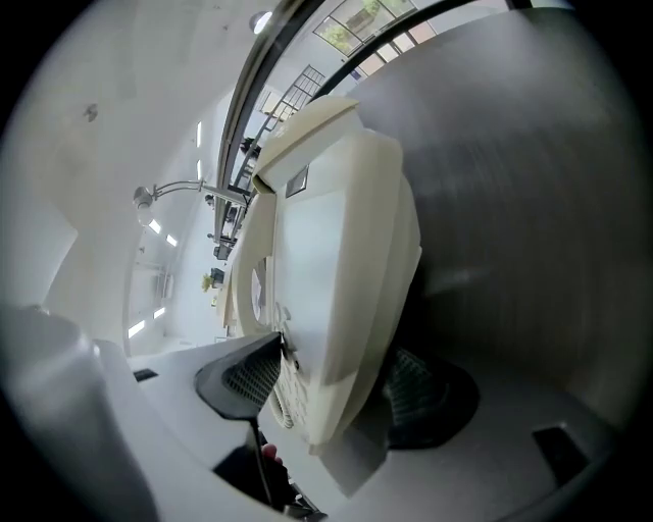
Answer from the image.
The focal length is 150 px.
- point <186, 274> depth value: 4.960 m
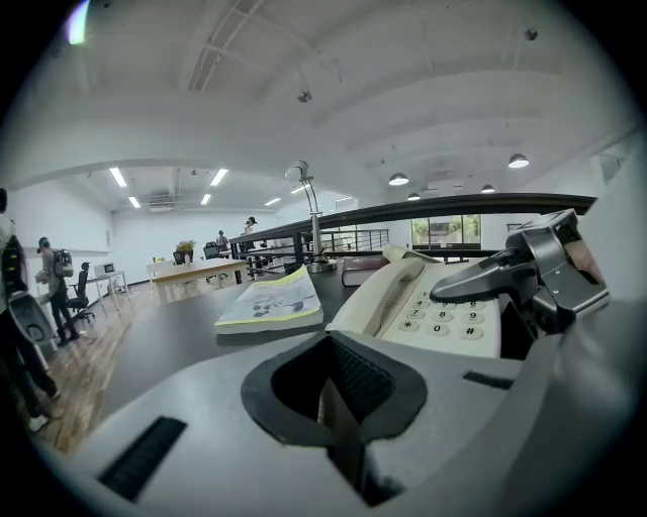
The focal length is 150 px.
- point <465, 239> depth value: 5.625 m
